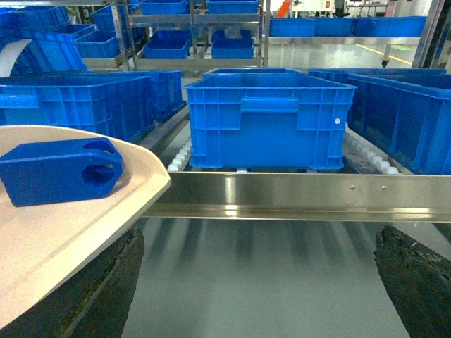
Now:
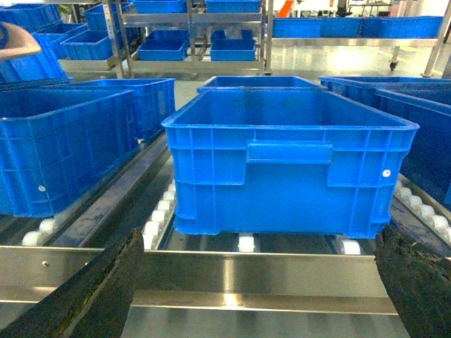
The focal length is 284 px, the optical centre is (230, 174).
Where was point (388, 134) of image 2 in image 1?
[335, 91]
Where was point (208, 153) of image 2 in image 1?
[215, 107]
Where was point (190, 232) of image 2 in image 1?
[202, 166]
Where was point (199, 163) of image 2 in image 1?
[208, 114]
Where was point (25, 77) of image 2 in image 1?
[57, 68]
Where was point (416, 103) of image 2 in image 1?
[374, 82]
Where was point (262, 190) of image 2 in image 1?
[252, 134]
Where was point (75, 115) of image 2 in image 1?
[114, 89]
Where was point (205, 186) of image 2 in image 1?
[213, 131]
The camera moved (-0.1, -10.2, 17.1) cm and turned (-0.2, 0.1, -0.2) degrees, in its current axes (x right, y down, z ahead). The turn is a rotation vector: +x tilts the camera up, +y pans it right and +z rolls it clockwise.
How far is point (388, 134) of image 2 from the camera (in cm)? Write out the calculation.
Match in image 1: (335, 91)
Lens distortion: small
With the camera's turn undone = (335, 91) rotated by (0.2, -0.1, 0.2) degrees = (335, 90)
Shift in x = 335 - 388 = -53 px
Pixels from centre = 335 - 230 = 105 px
Depth = (focal length × move right - pixels from centre × move ahead) / shift = (284 × (-0.1) - 105 × 17.1) / (-53) = (-28.4 - 1795.5) / (-53) = -1823.9 / (-53) = 34.4 cm
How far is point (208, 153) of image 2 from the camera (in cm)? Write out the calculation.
Match in image 1: (215, 107)
Lens distortion: small
With the camera's turn undone = (215, 107) rotated by (0.2, -0.1, 0.2) degrees = (215, 106)
Shift in y = 106 - 153 = -47 px
Pixels from centre = 106 - 174 = -68 px
Depth = (focal length × move down - pixels from centre × move ahead) / shift = (284 × (-10.2) - (-68) × 17.1) / (-47) = (-2896.8 - (-1162.8)) / (-47) = -1734 / (-47) = 36.9 cm
